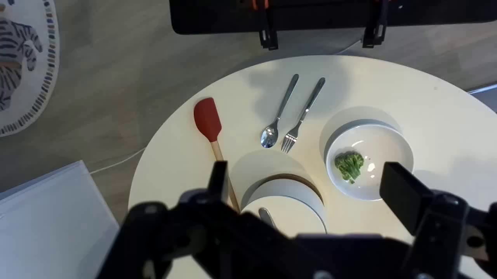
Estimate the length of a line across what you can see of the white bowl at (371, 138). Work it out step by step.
Actual size ≈ 17.9 cm
Edge pixels: (335, 185), (396, 130)
Size in the image = √((396 - 335)² + (185 - 130)²) = 82 px
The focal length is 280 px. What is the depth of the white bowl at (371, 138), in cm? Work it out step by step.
Depth = focal length × actual size / size in the image = 280 × 17.9 / 82 = 61.1 cm
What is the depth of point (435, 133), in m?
0.620
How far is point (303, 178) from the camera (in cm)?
71.5
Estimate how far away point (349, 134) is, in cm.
64.5
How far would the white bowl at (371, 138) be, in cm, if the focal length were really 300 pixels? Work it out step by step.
Depth = focal length × actual size / size in the image = 300 × 17.9 / 82 = 65.5 cm
